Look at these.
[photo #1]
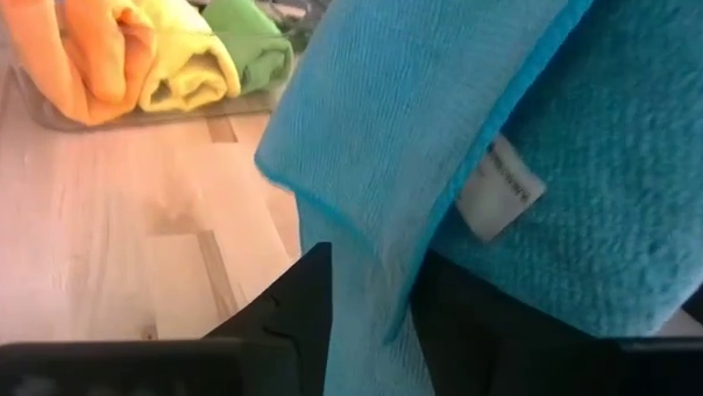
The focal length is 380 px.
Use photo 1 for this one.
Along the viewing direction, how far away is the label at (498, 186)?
~9.0 cm

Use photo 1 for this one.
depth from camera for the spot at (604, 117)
~7.7 cm

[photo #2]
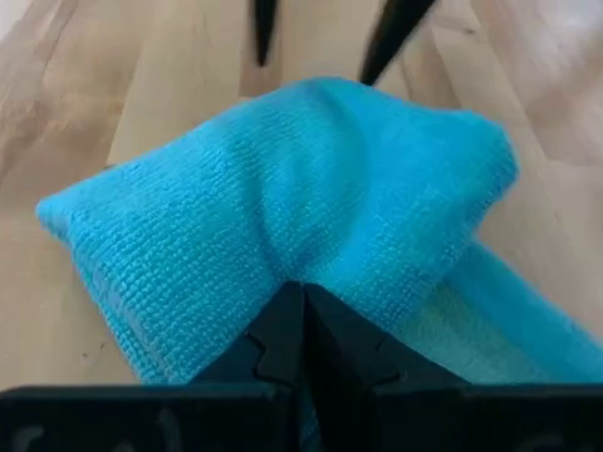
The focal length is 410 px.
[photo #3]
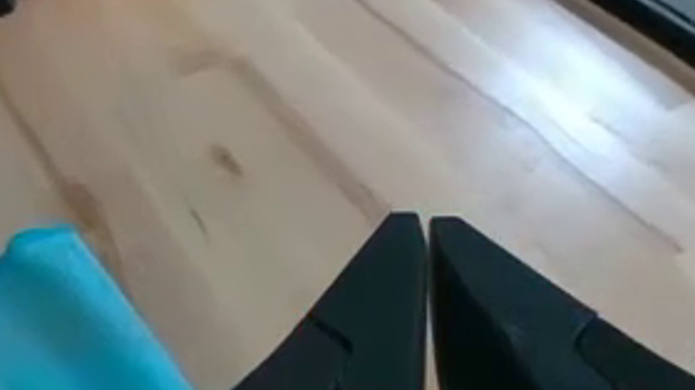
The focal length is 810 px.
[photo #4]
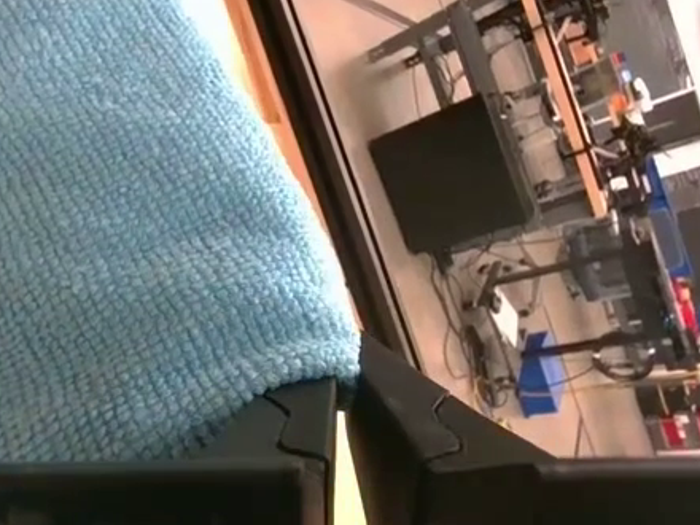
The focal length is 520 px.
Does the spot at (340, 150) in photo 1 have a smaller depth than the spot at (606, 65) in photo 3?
yes

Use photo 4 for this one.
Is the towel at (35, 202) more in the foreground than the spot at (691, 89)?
yes

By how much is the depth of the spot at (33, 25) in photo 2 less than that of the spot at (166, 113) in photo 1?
16.5 cm

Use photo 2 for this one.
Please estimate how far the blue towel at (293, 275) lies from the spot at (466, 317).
~5.3 cm

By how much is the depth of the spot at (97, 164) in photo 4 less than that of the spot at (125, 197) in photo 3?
27.6 cm

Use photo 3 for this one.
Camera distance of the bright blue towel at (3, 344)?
~29.1 cm

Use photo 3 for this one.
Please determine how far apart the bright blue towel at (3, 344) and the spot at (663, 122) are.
~33.6 cm

